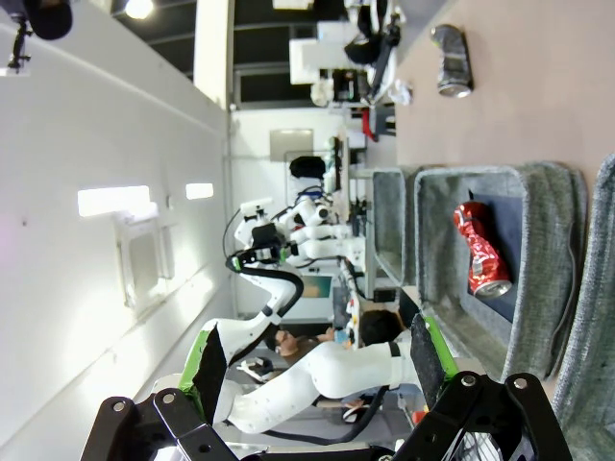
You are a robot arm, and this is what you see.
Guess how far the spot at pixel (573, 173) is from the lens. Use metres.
0.25
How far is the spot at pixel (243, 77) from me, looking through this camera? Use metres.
5.41
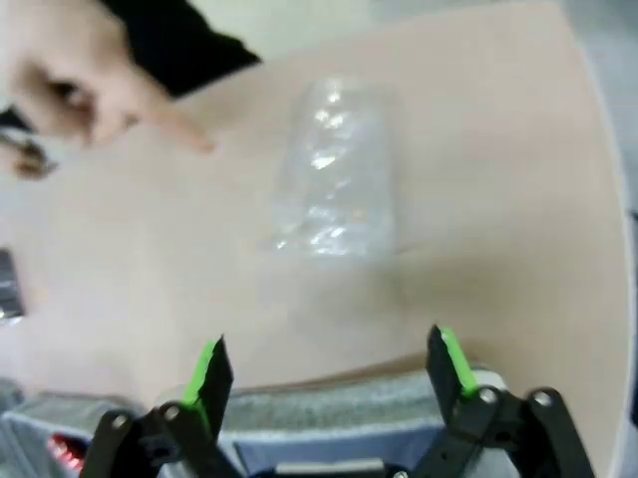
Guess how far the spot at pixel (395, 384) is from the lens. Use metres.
0.24
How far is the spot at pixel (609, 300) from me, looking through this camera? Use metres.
0.22
